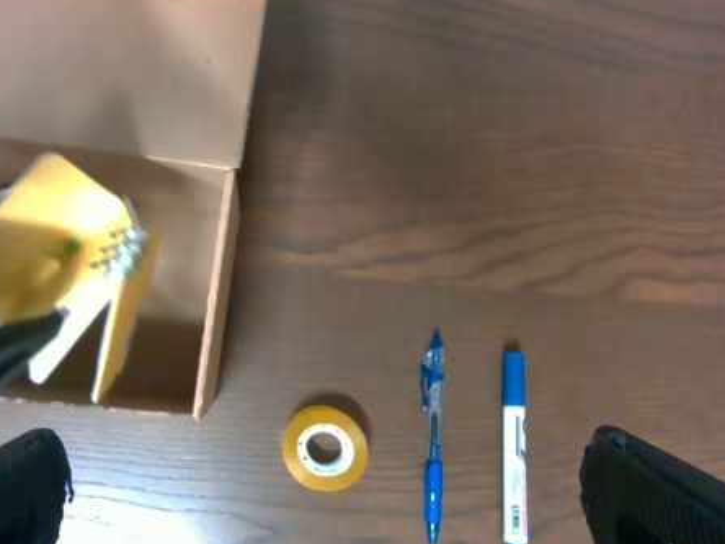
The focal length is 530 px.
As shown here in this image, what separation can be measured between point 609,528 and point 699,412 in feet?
1.328

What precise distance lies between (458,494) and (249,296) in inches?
8.02

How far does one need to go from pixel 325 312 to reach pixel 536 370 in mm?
163

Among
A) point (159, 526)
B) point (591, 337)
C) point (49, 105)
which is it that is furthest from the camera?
point (591, 337)

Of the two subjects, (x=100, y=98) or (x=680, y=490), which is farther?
(x=100, y=98)

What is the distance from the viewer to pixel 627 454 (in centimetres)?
8.6

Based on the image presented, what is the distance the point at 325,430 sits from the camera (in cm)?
35.4

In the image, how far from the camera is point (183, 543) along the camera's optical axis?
0.340m

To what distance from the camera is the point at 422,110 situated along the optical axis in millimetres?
417

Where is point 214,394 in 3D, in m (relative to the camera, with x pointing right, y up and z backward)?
(-0.101, -0.084, -0.355)

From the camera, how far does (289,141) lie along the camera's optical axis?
393 mm

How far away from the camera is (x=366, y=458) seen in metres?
0.354

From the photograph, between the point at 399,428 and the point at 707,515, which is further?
the point at 399,428

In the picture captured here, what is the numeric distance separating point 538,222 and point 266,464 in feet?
0.888

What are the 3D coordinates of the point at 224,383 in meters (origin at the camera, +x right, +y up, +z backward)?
(-0.095, -0.077, -0.359)

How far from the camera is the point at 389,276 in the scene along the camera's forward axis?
39.3 centimetres

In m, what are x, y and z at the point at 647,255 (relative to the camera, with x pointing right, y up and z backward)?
(0.224, 0.013, -0.436)

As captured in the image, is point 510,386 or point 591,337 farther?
point 591,337

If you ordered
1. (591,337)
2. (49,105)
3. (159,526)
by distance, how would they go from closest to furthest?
1. (49,105)
2. (159,526)
3. (591,337)

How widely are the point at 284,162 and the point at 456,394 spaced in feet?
0.691

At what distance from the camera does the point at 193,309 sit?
0.359 m

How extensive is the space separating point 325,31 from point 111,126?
202 millimetres

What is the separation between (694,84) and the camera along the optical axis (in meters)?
0.468
